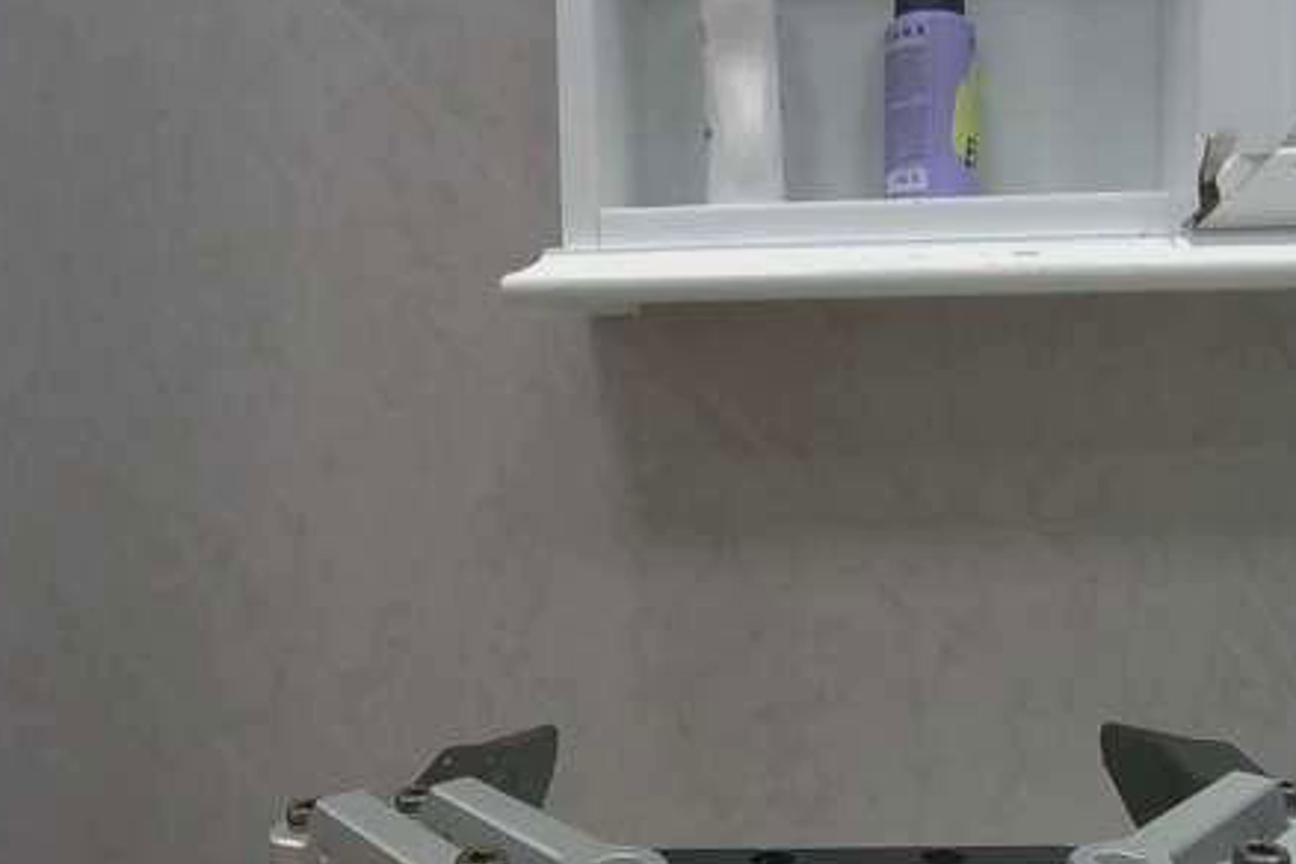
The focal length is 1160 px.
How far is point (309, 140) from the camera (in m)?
0.653
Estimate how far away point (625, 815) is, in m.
0.661
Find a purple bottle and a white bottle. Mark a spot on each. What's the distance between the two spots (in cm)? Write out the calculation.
Purple bottle: pixel (936, 78), depth ~ 54.8 cm
White bottle: pixel (741, 45), depth ~ 54.4 cm
Offset across the image ~ 9.3 cm
Depth offset = 54.8 - 54.4 = 0.4 cm
Straight-line distance = sqrt(offset across the image**2 + depth offset**2) = sqrt(9.3**2 + 0.4**2) = 9.3 cm
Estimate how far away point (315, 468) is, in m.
0.669
